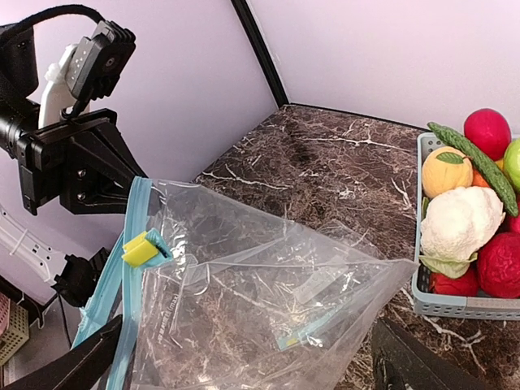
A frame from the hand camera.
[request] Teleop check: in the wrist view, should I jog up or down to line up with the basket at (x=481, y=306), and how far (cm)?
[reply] 10.2 centimetres down
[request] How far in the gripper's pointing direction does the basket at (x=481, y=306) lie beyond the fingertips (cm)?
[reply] 7.2 centimetres
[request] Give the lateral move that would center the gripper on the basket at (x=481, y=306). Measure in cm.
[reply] 23.3 centimetres to the right
